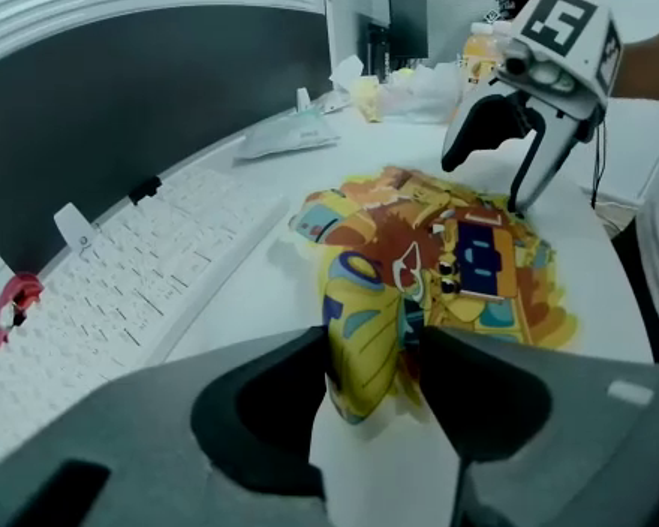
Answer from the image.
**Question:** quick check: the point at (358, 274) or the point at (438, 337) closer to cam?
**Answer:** the point at (438, 337)

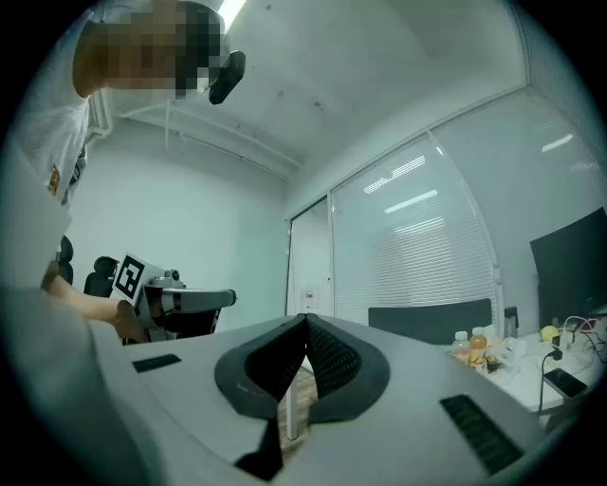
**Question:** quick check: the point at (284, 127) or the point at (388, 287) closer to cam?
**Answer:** the point at (388, 287)

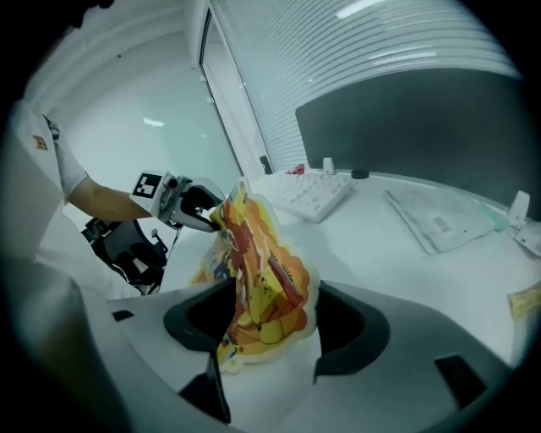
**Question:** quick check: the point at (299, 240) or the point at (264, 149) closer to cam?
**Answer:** the point at (299, 240)

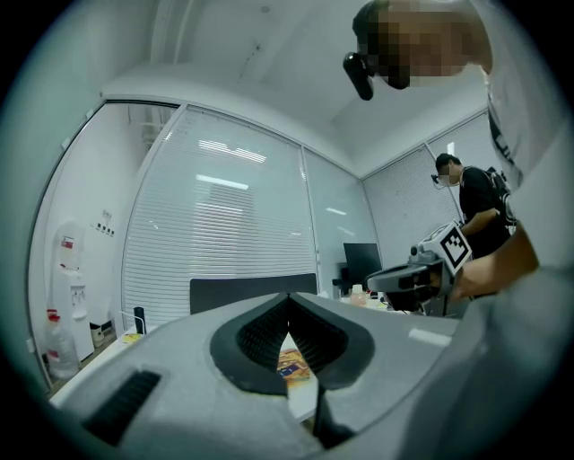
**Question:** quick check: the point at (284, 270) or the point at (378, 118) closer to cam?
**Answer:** the point at (284, 270)

